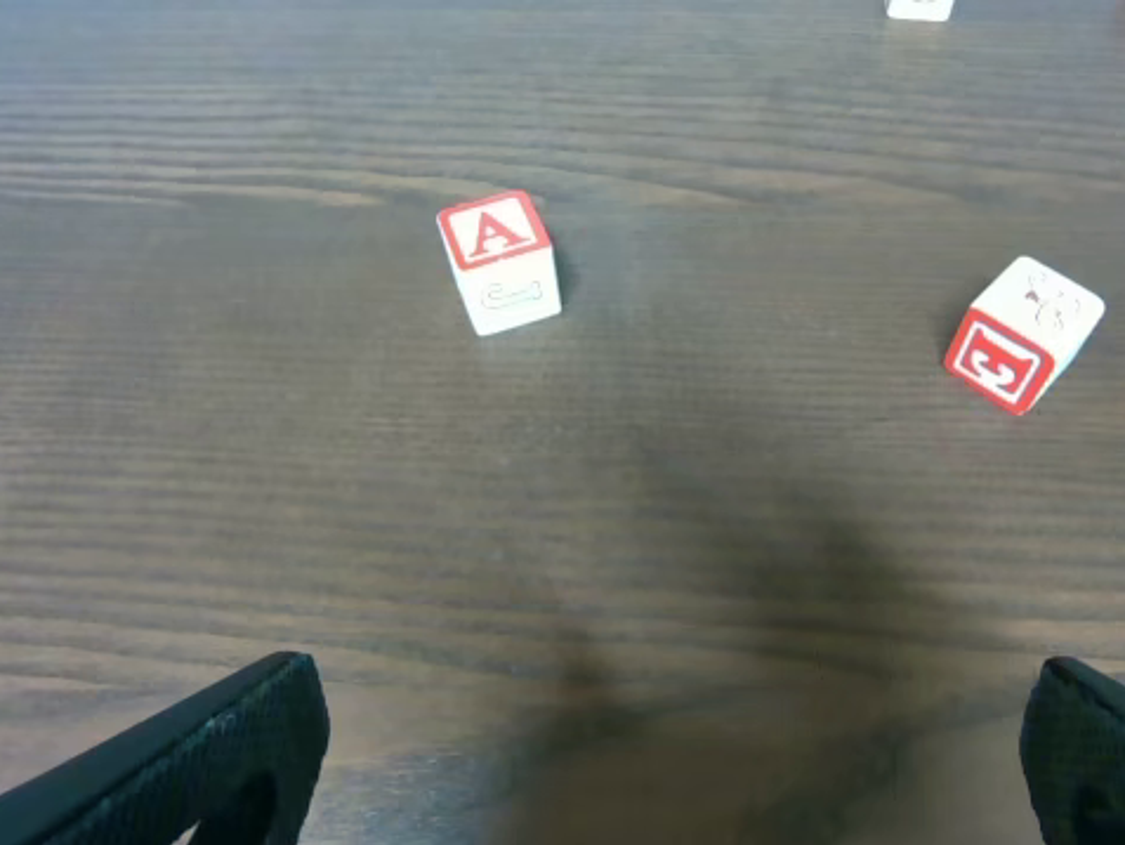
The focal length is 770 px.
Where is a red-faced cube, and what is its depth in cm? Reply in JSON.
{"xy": [498, 244], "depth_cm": 23.5}
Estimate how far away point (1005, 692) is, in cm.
19.2
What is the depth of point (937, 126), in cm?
32.1
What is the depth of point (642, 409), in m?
0.24
